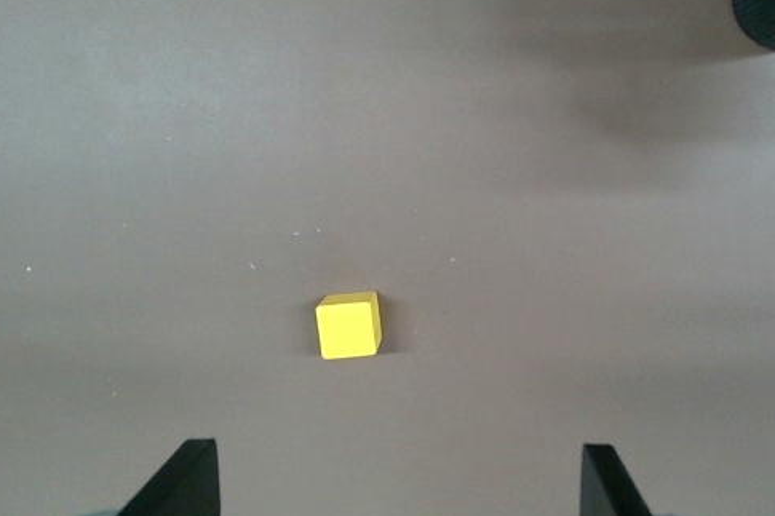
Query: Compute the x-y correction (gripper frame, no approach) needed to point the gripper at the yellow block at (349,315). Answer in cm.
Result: Left 7.2 cm, down 5.7 cm
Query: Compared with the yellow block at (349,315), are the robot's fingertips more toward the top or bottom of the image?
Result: Bottom
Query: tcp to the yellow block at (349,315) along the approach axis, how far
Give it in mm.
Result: 383 mm
